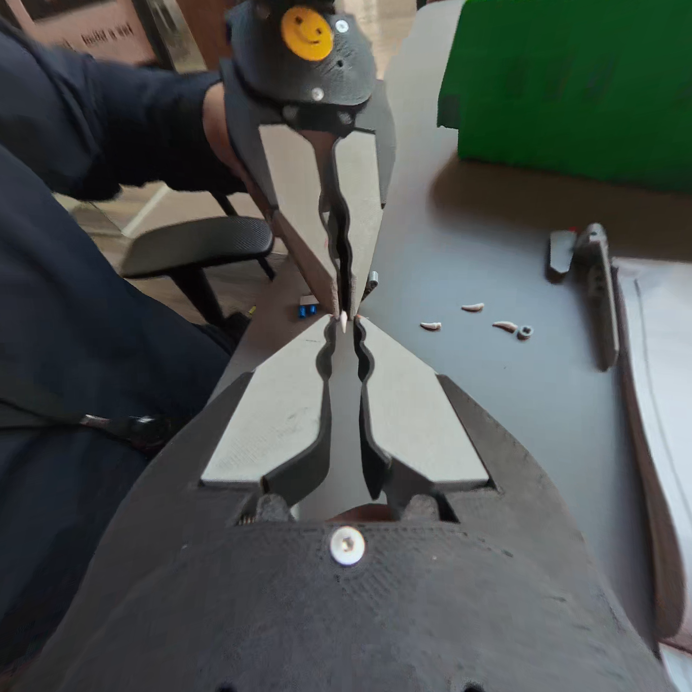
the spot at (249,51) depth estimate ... 13.6 centimetres
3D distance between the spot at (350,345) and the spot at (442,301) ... 7.1 centimetres
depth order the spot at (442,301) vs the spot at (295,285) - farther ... The spot at (295,285)
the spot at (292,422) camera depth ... 7.8 centimetres
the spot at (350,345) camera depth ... 19.9 centimetres
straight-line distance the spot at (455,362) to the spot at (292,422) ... 13.1 centimetres
